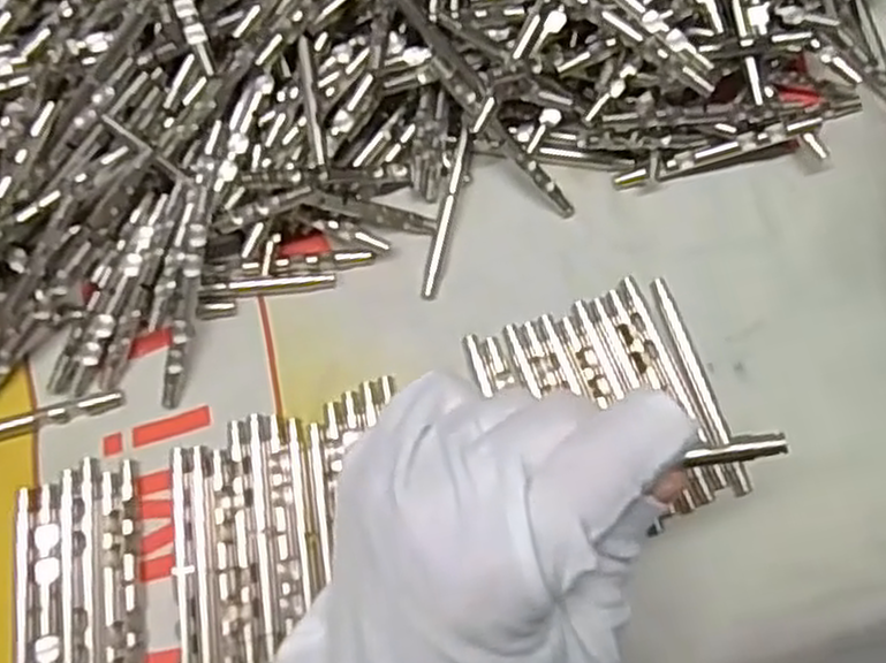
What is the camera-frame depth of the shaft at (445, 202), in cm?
29.0
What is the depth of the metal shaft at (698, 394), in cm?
27.0
